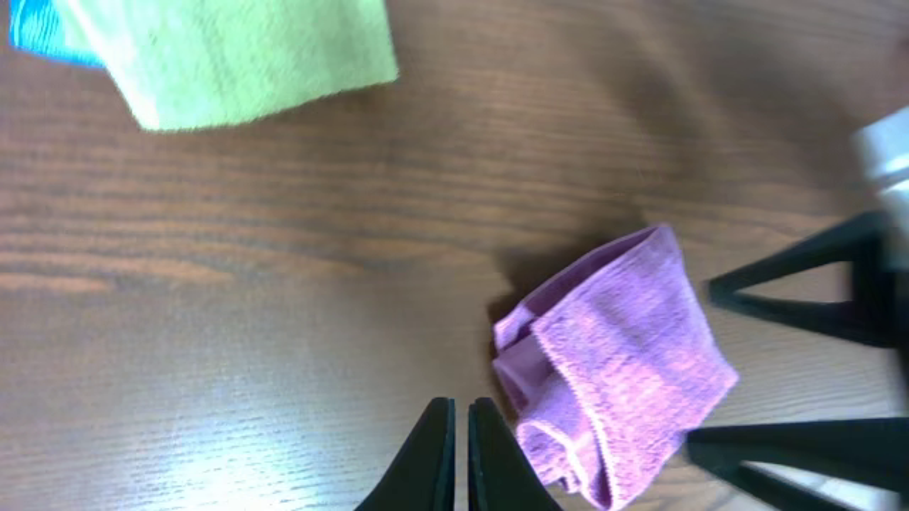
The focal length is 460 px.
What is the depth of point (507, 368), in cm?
27.9
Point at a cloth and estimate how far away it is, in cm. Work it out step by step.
Pixel: (617, 375)
Opposite edges: (564, 269), (657, 472)
Size in pixels = sqrt((657 - 564)**2 + (472 - 269)**2) = 223 px
True size ~ 13.4 cm
Distance = focal length * true size / size in pixels = 460 * 13.4 / 223 = 27.6 cm
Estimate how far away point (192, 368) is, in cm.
25.3
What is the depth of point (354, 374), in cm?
27.7
